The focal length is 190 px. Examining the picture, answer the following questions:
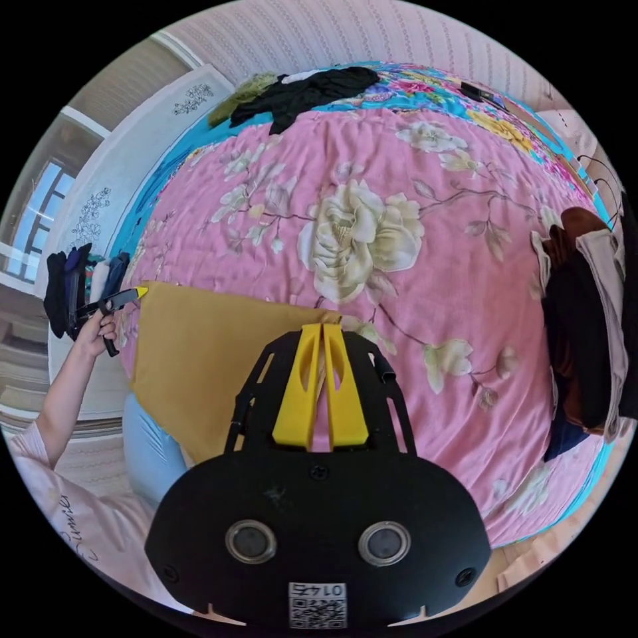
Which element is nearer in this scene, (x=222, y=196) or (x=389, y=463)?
(x=389, y=463)

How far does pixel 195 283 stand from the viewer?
0.269 meters

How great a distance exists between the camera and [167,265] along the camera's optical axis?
0.304 meters

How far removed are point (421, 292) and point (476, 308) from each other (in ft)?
0.202

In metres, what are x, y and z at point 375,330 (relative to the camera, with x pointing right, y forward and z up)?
(0.054, 0.178, -0.003)

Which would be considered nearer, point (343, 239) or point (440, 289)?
point (440, 289)

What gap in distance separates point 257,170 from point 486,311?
0.423 m

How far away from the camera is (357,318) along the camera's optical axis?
7.35 inches

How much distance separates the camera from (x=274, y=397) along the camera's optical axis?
7.3 cm

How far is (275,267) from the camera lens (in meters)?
0.236

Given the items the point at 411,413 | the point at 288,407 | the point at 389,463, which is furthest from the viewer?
the point at 411,413

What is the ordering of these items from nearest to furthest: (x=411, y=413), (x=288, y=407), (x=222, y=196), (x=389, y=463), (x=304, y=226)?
(x=389, y=463)
(x=288, y=407)
(x=411, y=413)
(x=304, y=226)
(x=222, y=196)

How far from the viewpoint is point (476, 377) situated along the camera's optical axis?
0.137 metres

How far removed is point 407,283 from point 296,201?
20.1 centimetres

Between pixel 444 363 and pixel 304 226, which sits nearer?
pixel 444 363

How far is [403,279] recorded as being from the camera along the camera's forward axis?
0.581 feet

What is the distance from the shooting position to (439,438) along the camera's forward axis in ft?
0.449

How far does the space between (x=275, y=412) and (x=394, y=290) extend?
16.1 cm

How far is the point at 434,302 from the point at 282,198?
259 millimetres

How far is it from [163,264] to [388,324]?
1.482ft

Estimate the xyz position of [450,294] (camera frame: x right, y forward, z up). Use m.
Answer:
(0.130, 0.159, 0.032)

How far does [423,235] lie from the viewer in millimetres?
177

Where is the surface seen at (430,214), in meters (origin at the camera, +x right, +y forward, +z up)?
(0.132, 0.176, 0.133)
